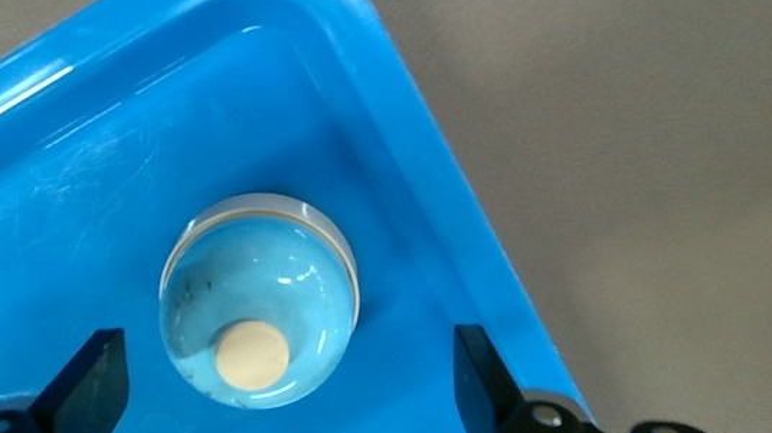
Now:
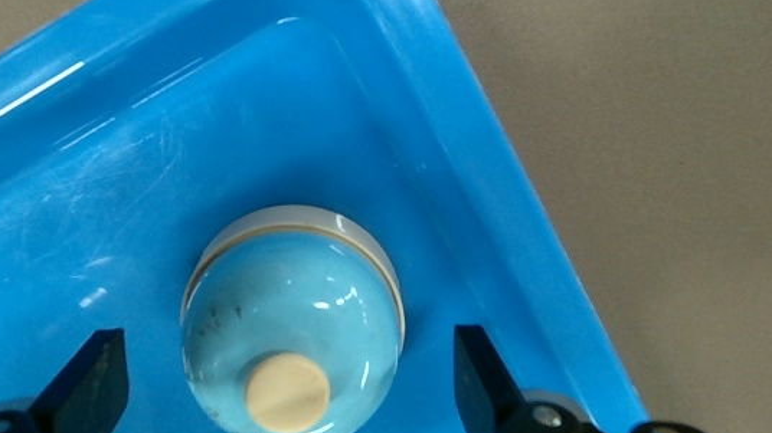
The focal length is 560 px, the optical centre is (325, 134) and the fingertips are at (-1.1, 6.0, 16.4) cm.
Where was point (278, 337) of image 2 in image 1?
[244, 308]
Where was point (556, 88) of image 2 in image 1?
[491, 87]
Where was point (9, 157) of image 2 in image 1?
out of view
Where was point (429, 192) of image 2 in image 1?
[380, 181]
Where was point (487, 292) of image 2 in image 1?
[431, 269]
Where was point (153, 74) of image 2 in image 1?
[132, 77]
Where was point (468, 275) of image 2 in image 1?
[415, 254]
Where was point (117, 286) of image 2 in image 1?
[102, 268]
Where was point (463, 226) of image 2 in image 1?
[407, 210]
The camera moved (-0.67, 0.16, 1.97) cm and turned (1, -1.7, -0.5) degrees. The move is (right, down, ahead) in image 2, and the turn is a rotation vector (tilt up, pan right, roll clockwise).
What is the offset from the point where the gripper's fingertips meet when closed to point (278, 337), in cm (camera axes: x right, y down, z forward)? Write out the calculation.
In image 1: (244, 308)
Lens distortion: small
With the camera's turn undone = (244, 308) rotated by (-1, 1.7, 0.5) degrees = (259, 317)
Shift in y = 317 - 337 = -20 px
Pixels from centre = 317 - 134 = 183 px
Depth = (focal length * move down - pixels from centre * move ahead) / shift = (560 * 0.16 - 183 * 1.97) / (-20) = (89.6 - 360.51) / (-20) = -270.91 / (-20) = 13.5 cm
Right of the camera = (x - centre x) * depth / focal length = (278 - 325) * 13.5 / 560 = -1.1 cm
Down from the camera = (y - centre y) * depth / focal length = (337 - 134) * 13.5 / 560 = 4.9 cm
From the fingertips = (right, down, depth) - fingertips = (-1.1, 4.9, 13.5) - (-1.1, 6.0, 16.4) = (0.0, -1.1, -2.9) cm
Would closing now pinch that exact spot? maybe
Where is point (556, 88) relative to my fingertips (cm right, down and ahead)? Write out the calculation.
In image 1: (491, 87)
Lens distortion: small
With the camera's turn undone = (491, 87) rotated by (-1, 1.7, 0.5) degrees = (509, 98)
Shift in x = 509 - 556 = -47 px
Pixels from centre = 509 - 325 = 184 px
Depth = (focal length * move right - pixels from centre * move ahead) / shift = (560 * (-0.67) - 184 * 1.97) / (-47) = (-375.2 - 362.48) / (-47) = -737.68 / (-47) = 15.7 cm
Right of the camera = (x - centre x) * depth / focal length = (556 - 325) * 15.7 / 560 = 6.5 cm
Down from the camera = (y - centre y) * depth / focal length = (88 - 134) * 15.7 / 560 = -1.3 cm
From the fingertips = (right, down, depth) - fingertips = (6.5, -1.3, 15.7) - (-1.1, 6.0, 16.4) = (7.6, -7.3, -0.7) cm
Would closing now pinch that exact spot? no
